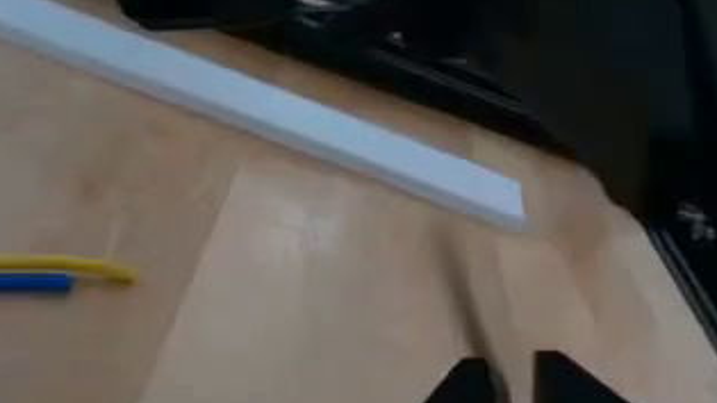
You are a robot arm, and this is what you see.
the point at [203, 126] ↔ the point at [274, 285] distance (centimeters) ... 12.4
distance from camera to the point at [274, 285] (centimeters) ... 27.6
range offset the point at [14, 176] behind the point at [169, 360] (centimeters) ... 5.9
